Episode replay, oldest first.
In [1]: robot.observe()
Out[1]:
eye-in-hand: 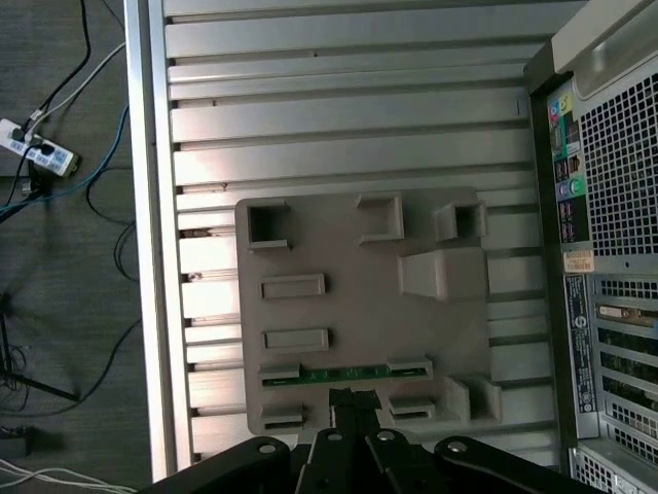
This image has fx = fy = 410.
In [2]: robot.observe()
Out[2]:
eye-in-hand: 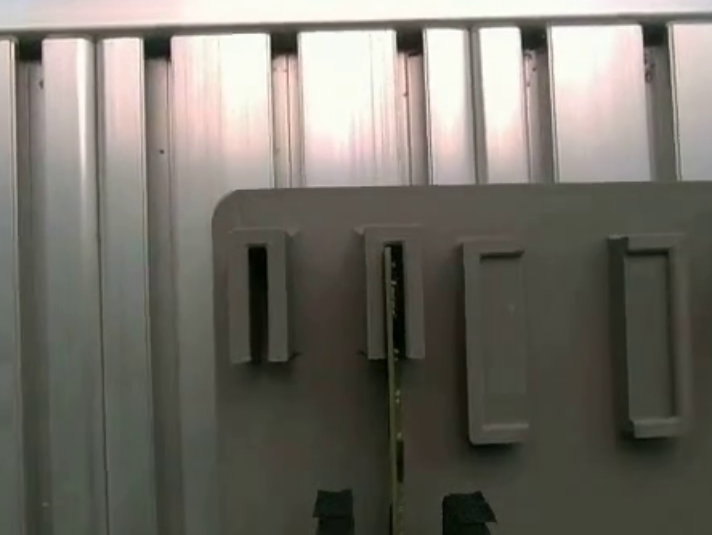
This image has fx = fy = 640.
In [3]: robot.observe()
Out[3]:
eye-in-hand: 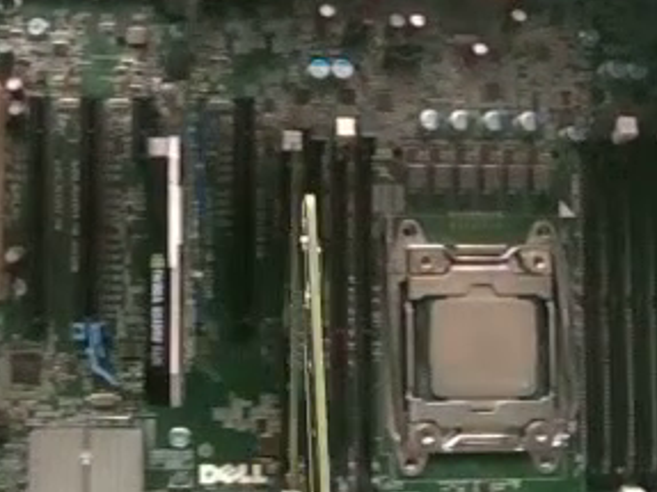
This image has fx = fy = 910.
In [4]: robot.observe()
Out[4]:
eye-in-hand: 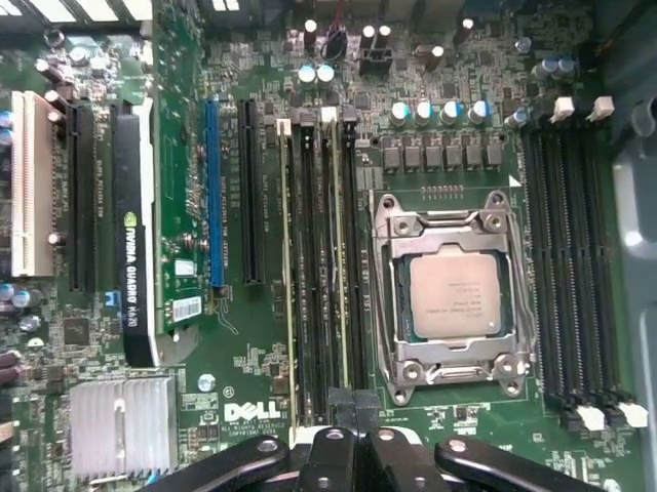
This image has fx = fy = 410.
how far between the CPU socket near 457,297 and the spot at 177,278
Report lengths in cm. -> 12.7 centimetres
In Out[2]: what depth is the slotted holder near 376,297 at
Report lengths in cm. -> 17.1 centimetres
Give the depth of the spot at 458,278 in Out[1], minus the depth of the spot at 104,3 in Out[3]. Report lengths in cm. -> -14.1 centimetres
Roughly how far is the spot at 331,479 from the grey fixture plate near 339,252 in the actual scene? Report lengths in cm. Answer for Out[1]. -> 27.5 centimetres
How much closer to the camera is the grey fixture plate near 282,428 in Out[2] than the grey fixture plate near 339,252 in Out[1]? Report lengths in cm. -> 17.2 centimetres
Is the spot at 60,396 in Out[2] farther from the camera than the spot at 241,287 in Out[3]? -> no
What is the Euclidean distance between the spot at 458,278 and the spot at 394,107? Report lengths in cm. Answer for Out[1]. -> 21.1 centimetres
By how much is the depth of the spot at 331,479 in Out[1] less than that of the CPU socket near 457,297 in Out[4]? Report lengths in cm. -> 10.6 centimetres
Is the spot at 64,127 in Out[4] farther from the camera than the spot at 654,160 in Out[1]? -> no
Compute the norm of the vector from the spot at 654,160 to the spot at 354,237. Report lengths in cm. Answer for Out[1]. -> 21.6 centimetres
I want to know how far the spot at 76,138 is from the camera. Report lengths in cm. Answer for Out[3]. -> 36.0 centimetres
